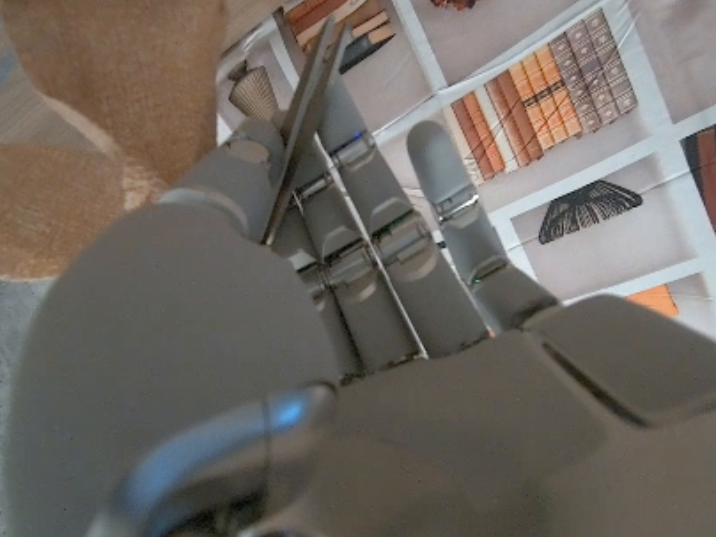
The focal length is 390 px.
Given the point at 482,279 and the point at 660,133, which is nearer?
the point at 482,279

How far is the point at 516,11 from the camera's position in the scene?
44.8 cm

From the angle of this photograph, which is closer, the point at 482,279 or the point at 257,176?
the point at 257,176

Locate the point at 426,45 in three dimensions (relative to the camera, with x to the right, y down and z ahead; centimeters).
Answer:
(8.4, -25.4, 49.0)

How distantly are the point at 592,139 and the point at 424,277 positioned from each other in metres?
0.450

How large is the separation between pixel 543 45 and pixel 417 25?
14.7 cm

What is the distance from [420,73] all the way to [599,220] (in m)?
0.273

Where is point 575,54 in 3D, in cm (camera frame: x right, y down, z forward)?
(23.8, -21.7, 44.2)

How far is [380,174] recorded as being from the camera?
12.2 centimetres

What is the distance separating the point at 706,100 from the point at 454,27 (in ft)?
0.882

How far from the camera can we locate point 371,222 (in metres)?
0.119

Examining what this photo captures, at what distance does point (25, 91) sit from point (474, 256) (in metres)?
0.552

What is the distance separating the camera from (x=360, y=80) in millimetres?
526

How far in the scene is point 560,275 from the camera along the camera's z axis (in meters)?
0.519

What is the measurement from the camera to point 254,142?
10.9 cm

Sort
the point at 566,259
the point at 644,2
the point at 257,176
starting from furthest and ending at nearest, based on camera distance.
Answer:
1. the point at 566,259
2. the point at 644,2
3. the point at 257,176

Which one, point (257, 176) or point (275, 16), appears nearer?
point (257, 176)

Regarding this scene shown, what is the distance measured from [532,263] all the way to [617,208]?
0.356 feet

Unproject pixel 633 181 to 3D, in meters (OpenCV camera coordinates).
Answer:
(0.312, -0.091, 0.460)

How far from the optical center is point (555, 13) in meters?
0.437

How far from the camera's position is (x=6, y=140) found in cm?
51.9

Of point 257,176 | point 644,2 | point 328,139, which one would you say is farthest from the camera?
point 644,2

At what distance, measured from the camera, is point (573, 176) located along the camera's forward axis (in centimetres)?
48.0
